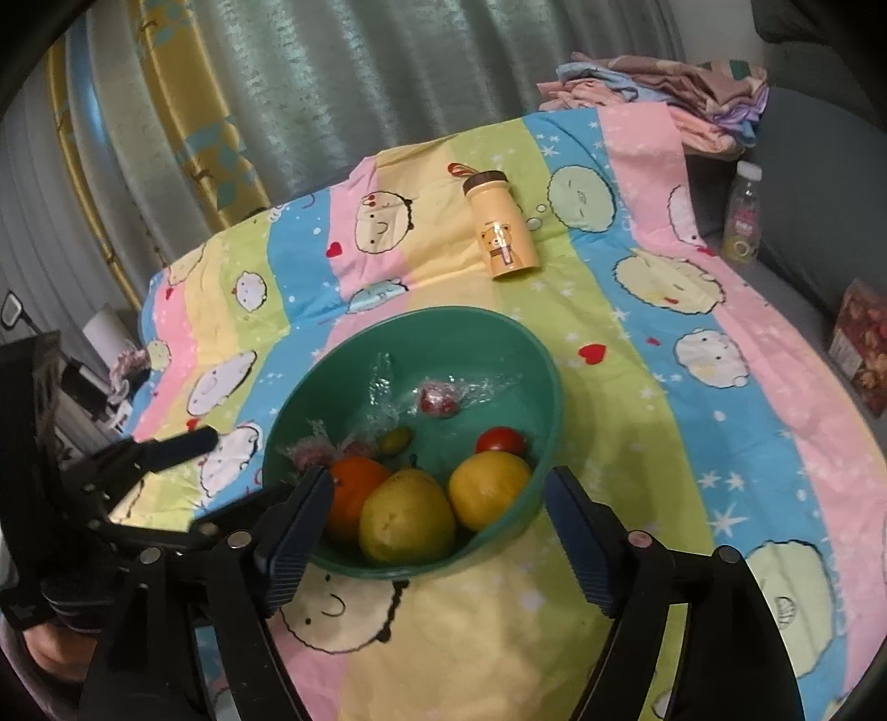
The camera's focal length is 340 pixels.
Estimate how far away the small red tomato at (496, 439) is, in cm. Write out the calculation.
Physical size: about 3.3 cm
Opposite edges: (478, 438), (525, 442)
Apparent size = sqrt((525 - 478)^2 + (442 - 438)^2) = 47 px
Distance from the camera = focal length * physical size / apparent size = 340 * 3.3 / 47 = 23.9 cm
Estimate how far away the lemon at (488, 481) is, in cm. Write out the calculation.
Physical size: about 4.8 cm
Opposite edges: (456, 514), (515, 455)
Apparent size = sqrt((515 - 456)^2 + (514 - 455)^2) = 83 px
Distance from the camera = focal length * physical size / apparent size = 340 * 4.8 / 83 = 19.7 cm
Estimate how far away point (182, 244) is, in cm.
83.6
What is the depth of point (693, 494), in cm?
17.7
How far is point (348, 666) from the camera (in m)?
0.158
